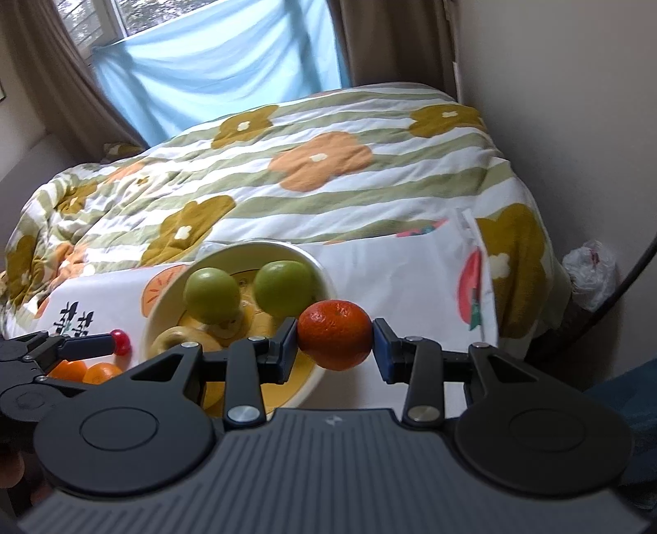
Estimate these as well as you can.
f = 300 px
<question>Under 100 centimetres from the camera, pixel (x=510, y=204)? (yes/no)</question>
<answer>yes</answer>
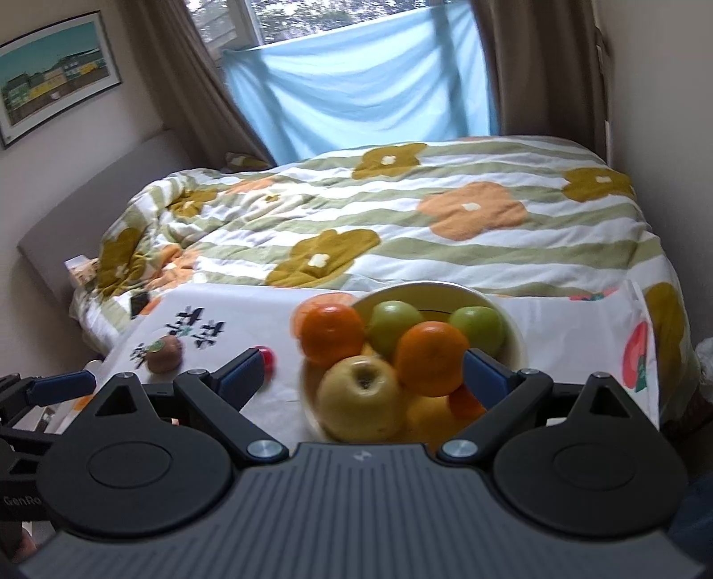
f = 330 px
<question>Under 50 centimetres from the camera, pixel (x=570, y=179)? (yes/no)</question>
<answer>no</answer>
